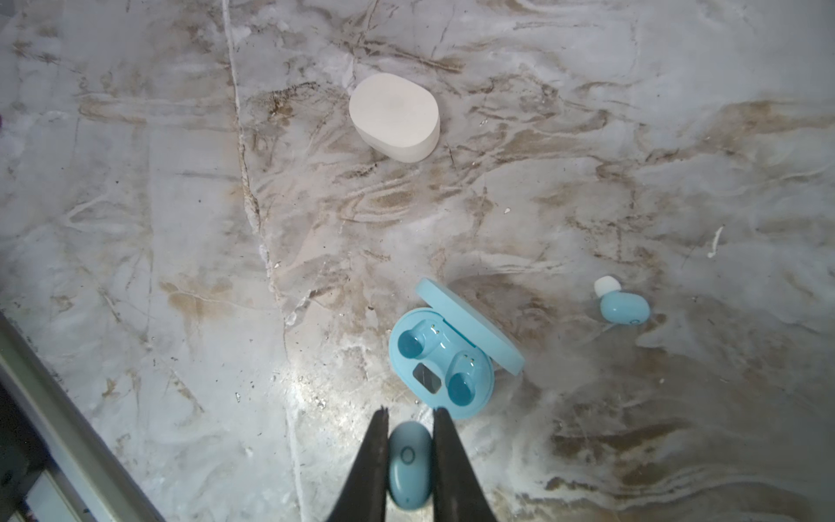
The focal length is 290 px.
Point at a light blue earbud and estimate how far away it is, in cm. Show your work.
Pixel: (624, 309)
Endpoints: (608, 320), (626, 293)
Size in pixels = sqrt((626 - 608)^2 + (320 - 293)^2) = 32 px
Real size ≈ 1.6 cm
Depth = focal length * real size / size in pixels = 290 * 1.6 / 32 = 14.5 cm
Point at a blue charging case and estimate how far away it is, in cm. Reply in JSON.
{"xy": [445, 343], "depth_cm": 15.5}
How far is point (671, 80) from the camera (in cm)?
18.0
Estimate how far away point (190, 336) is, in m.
0.199
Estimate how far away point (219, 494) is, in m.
0.177
